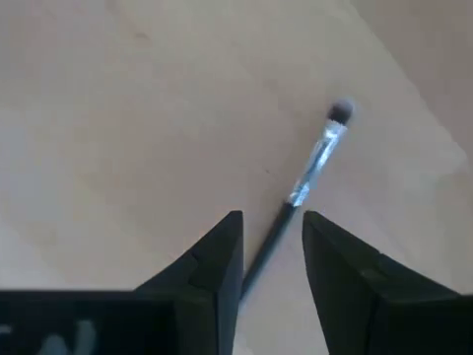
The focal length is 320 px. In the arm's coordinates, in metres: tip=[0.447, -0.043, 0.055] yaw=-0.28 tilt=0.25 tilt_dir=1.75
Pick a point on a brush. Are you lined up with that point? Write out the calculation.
Brush: pixel (310, 182)
Going straight down, the gripper lands at: (279, 202)
Offset right in the image ~ 0.015 m
Offset up in the image ~ 0.010 m
Image right, in the arm's axes = (cos(yaw), sin(yaw)) = (cos(-0.28), sin(-0.28)) = (0.961, -0.276)
Image up, in the arm's axes = (-sin(yaw), cos(yaw)) = (0.276, 0.961)
Move = offset right * image right + offset up * image up = 0.015 * (0.961, -0.276) + 0.010 * (0.276, 0.961) = (0.017, 0.005) m
Target = tip + move = (0.447, -0.043) + (0.017, 0.005) = (0.464, -0.038) m
Distance to move = sqrt(0.017**2 + 0.005**2) = 0.018 m
Lined up (within 0.02 m)? 0.018 < 0.02, so yes
